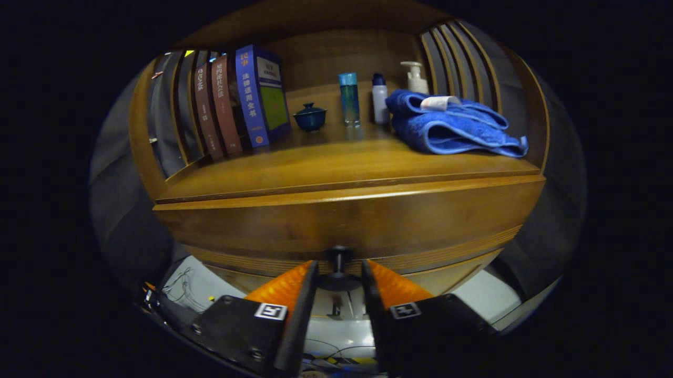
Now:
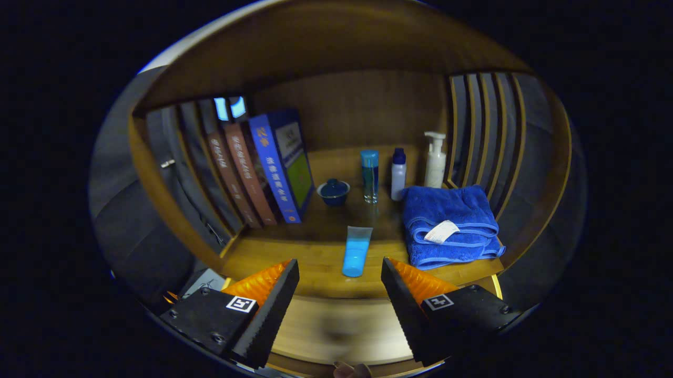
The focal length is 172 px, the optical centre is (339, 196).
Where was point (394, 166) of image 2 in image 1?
[374, 87]
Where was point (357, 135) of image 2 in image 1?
[335, 73]
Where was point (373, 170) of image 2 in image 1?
[352, 89]
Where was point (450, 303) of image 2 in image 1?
on the gripper
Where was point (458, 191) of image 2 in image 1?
hidden
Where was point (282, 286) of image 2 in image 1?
on the gripper
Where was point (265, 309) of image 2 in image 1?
on the gripper
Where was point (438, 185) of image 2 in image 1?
hidden
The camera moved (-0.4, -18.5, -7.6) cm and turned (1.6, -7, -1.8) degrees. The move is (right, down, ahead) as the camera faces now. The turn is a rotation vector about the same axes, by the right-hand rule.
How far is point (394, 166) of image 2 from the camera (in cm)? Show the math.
Match in image 1: (374, 87)
Lens distortion: too large to triangulate
Depth by eye: about 38.0 cm
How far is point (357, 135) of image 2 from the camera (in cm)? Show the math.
Match in image 1: (335, 73)
Lens distortion: too large to triangulate
Depth by eye: about 43.8 cm
